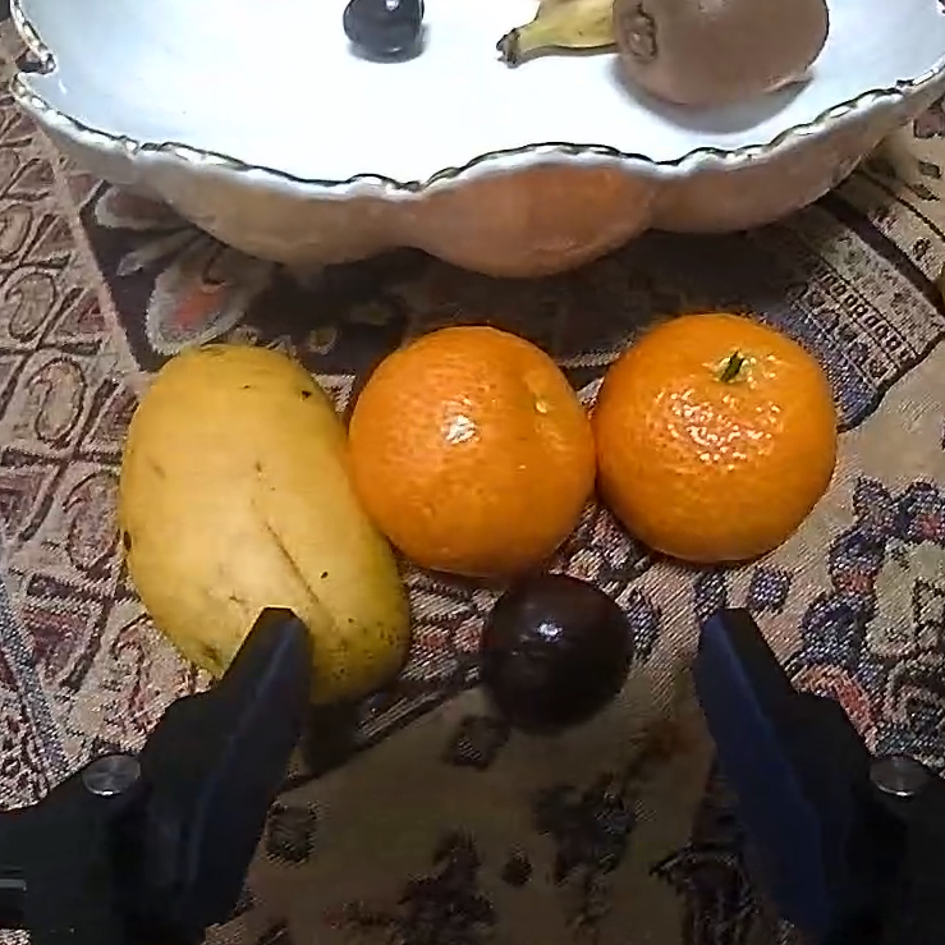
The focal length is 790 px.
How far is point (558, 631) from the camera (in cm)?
12.6
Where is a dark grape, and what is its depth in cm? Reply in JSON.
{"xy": [384, 18], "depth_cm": 22.9}
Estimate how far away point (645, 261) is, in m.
0.198
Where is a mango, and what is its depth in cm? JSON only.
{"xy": [256, 513], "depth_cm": 12.9}
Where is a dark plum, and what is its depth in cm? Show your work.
Pixel: (554, 648)
Endpoints: (496, 707), (607, 596)
Size in the image = √((607 - 496)² + (707 - 596)²) = 157 px
Actual size ≈ 2.7 cm
Distance from the camera = focal length · actual size / size in the image = 790 · 2.7 / 157 = 13.6 cm
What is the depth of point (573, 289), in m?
0.193
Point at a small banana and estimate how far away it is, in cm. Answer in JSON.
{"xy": [572, 18], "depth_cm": 22.5}
